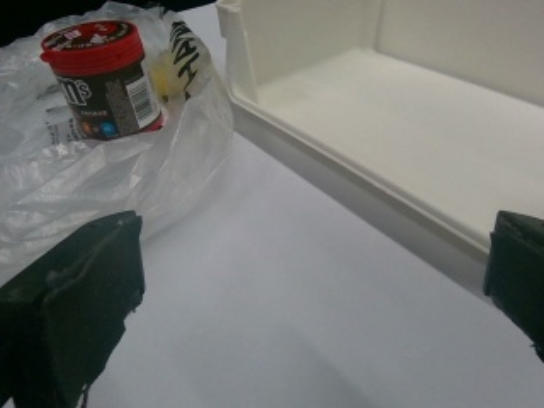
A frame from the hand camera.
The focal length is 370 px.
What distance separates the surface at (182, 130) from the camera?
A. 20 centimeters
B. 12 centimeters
A.
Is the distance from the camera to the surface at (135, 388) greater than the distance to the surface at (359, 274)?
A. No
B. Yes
A.
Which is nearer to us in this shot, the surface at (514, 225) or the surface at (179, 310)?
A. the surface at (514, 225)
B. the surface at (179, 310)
A.
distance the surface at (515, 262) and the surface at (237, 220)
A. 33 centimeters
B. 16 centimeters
B.
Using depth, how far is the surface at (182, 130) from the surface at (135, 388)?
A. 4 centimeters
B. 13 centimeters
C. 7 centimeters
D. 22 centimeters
B.
